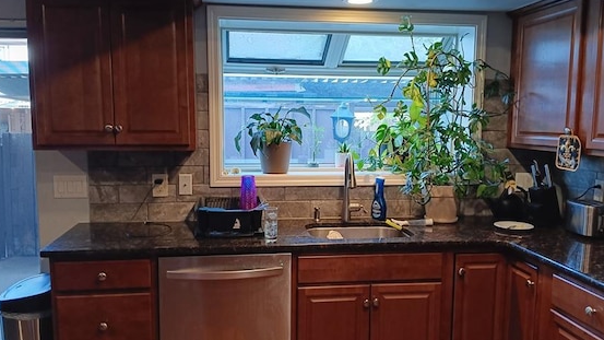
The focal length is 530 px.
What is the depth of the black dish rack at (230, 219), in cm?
256.6
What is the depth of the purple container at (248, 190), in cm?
277.7
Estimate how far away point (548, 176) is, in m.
2.903
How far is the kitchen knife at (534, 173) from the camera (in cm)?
290.2
